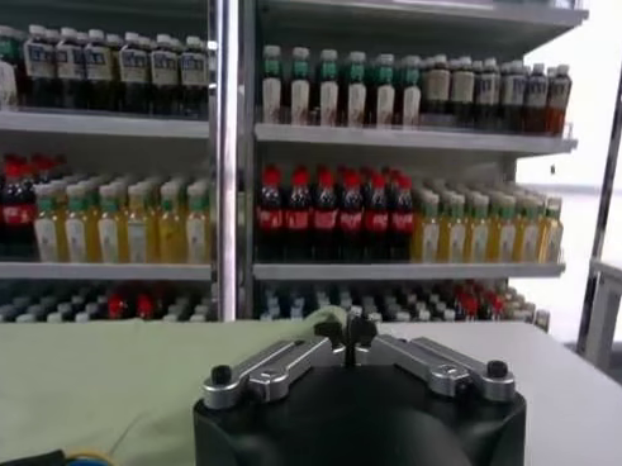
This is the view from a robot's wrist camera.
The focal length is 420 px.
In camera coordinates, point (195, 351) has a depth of 49.5 centimeters.
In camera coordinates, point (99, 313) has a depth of 115.7 centimeters.
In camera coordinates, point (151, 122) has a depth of 102.9 centimeters.
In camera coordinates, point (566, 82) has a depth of 109.8 centimeters.
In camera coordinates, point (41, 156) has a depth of 128.5 centimeters.
